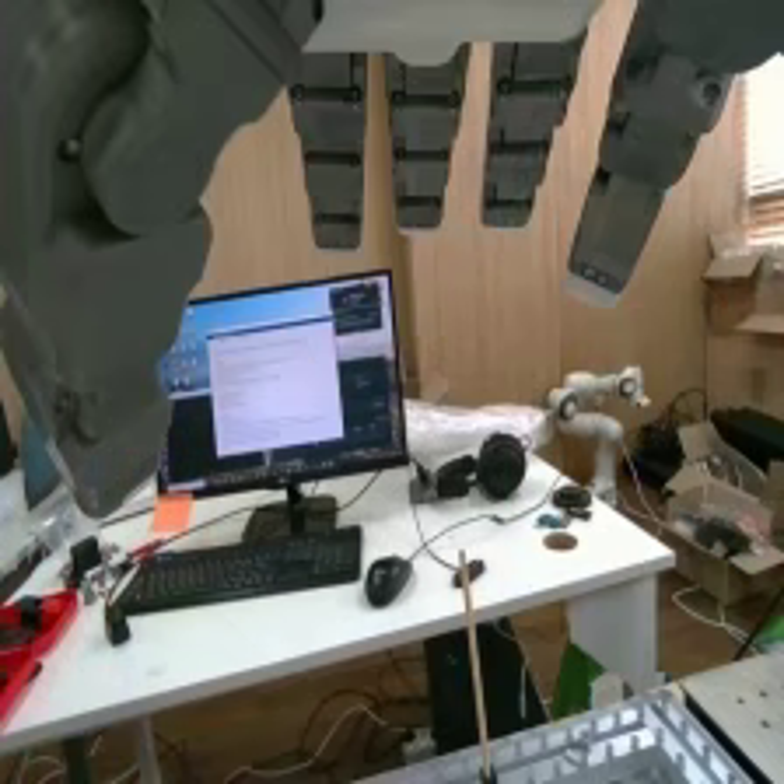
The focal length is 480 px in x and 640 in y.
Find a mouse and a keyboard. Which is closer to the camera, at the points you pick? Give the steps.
Mouse: at (386, 582), depth ≈ 78.1 cm
Keyboard: at (166, 582), depth ≈ 88.6 cm
Depths: 78.1 < 88.6
Closer: mouse
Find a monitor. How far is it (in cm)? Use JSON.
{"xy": [288, 386], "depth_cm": 103.9}
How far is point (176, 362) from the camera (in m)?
1.030
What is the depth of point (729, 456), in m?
2.370
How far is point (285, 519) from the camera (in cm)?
106.6
